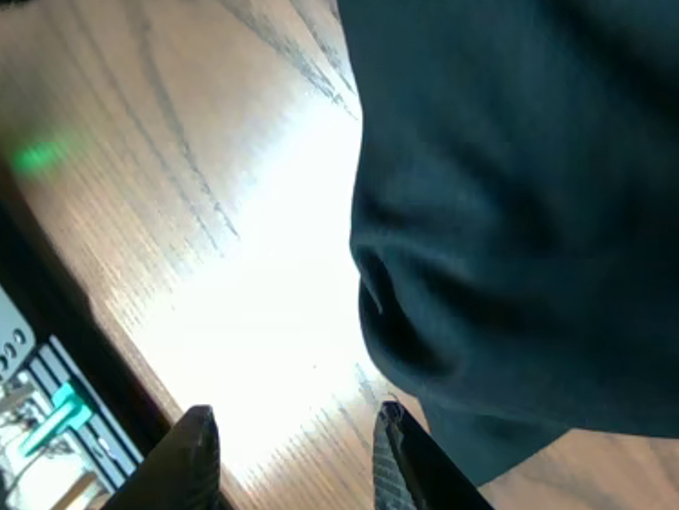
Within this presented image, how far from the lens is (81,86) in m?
0.239

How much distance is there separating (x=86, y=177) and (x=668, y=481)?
0.247m

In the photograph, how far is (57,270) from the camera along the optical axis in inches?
12.10

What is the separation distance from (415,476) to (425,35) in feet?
0.384

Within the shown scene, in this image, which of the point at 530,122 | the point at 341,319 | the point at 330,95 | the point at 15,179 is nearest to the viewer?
the point at 530,122

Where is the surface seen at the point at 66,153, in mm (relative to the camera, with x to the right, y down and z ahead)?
(-126, -47, 262)

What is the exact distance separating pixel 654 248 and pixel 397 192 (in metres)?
0.064

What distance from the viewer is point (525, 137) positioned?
0.490ft

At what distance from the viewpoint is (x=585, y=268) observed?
0.151 m

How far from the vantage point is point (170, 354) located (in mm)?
281

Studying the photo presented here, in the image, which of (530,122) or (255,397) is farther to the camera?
(255,397)

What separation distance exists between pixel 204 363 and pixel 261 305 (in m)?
0.055

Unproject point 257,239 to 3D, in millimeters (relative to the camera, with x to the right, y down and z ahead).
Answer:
(-31, -6, 222)

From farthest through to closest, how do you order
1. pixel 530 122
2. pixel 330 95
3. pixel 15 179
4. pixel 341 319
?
pixel 15 179 → pixel 341 319 → pixel 330 95 → pixel 530 122

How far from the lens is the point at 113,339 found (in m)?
0.304

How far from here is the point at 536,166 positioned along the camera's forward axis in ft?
0.495

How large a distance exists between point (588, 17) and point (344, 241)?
0.099 metres

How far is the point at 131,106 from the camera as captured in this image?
0.749 ft

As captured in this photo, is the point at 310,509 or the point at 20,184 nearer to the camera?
the point at 310,509

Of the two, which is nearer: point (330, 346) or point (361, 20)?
point (361, 20)

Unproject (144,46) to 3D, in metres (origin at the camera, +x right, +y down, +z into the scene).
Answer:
(-0.073, -0.078, 0.212)

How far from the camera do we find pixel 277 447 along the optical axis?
0.875ft

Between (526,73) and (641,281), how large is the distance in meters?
0.057
